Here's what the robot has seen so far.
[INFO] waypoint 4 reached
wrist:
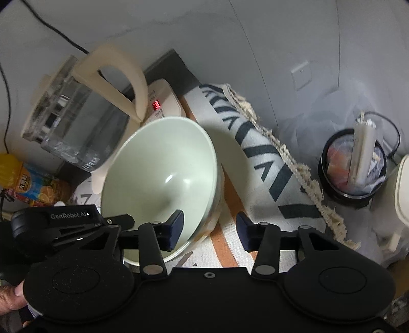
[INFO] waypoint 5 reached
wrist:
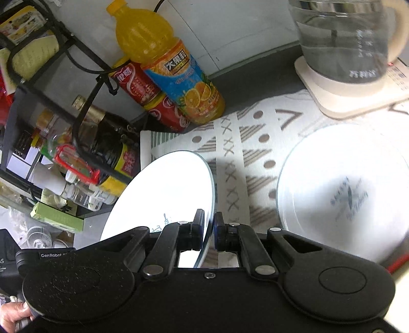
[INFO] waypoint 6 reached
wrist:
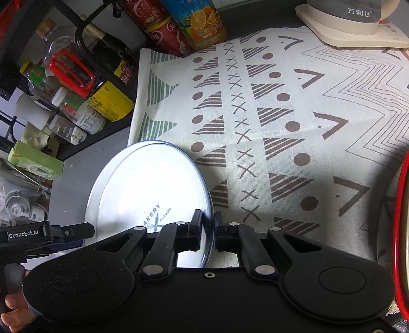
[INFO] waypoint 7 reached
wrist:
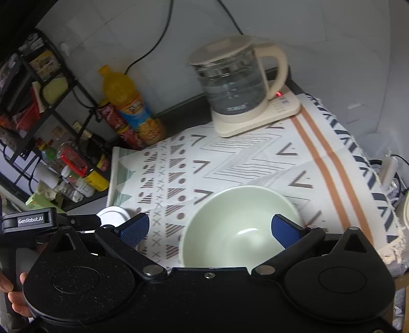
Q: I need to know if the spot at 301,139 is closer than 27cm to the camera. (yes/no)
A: no
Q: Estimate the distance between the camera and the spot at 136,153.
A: 56.9cm
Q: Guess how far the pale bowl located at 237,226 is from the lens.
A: 27.9cm
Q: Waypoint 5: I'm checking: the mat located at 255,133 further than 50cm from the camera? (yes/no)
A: no
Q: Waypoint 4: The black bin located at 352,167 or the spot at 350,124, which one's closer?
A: the black bin located at 352,167
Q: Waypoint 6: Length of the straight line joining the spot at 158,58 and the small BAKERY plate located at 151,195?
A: 25.7cm
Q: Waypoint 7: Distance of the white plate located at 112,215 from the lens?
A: 41.4cm
